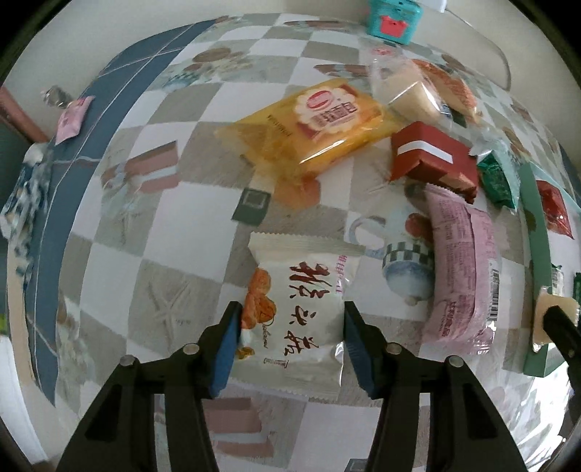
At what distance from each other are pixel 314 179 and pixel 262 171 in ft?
0.118

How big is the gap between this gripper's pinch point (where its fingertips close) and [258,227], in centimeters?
5.3

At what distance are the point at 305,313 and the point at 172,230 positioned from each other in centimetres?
10.4

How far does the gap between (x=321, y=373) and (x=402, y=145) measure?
15.4cm

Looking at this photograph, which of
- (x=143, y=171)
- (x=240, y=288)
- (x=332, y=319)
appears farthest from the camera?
(x=143, y=171)

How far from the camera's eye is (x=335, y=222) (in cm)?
13.7

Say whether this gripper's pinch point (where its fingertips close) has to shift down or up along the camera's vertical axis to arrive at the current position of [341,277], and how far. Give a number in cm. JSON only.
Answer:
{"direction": "up", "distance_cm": 2.0}

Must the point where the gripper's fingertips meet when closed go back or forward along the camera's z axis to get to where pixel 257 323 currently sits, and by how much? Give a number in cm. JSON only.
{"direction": "back", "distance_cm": 2.7}

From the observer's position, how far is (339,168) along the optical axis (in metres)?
0.146

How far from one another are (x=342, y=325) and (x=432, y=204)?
0.319 feet

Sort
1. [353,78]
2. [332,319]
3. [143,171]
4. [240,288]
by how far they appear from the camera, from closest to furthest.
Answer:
[332,319] < [240,288] < [143,171] < [353,78]

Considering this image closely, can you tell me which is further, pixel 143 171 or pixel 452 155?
pixel 143 171

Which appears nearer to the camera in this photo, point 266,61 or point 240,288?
point 240,288

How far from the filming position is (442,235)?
11.3 centimetres

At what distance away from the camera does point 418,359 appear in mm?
67

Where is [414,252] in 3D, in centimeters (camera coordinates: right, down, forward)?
(8.3, 0.2, 13.2)

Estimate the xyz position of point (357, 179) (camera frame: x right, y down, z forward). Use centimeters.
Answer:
(4.7, -4.8, 14.4)

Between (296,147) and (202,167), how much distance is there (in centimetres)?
8.1

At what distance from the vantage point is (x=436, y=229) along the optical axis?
0.389 feet

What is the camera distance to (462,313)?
8.9 centimetres

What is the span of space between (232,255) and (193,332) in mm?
55

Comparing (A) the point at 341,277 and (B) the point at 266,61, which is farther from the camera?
(B) the point at 266,61

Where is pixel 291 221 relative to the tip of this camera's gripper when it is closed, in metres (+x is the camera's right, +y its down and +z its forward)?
(0.001, -0.052, 0.007)

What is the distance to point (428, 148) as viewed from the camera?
0.120 metres

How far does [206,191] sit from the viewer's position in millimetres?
144

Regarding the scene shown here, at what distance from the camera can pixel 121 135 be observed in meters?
0.163

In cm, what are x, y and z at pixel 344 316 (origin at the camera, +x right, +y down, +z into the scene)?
(2.8, 3.4, 10.7)
